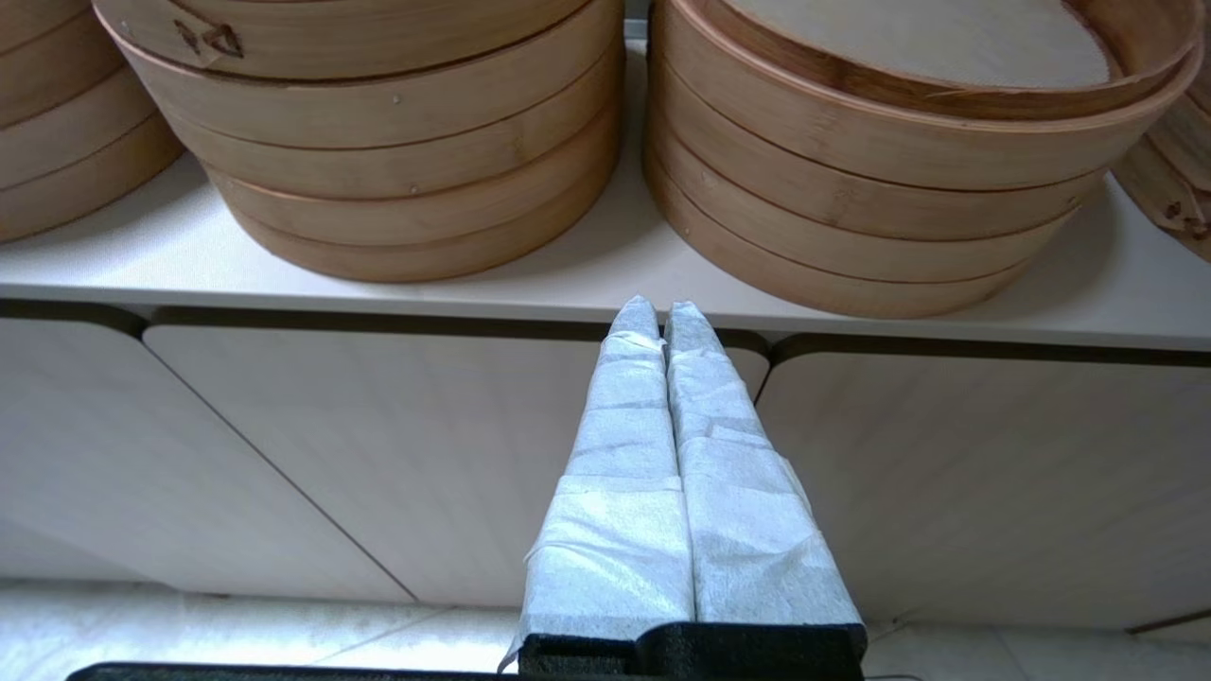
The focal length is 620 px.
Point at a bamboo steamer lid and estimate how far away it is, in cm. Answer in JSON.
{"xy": [322, 39], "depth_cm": 25.3}
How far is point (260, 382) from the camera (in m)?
0.460
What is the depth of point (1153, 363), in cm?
37.9
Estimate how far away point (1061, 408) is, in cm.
42.7
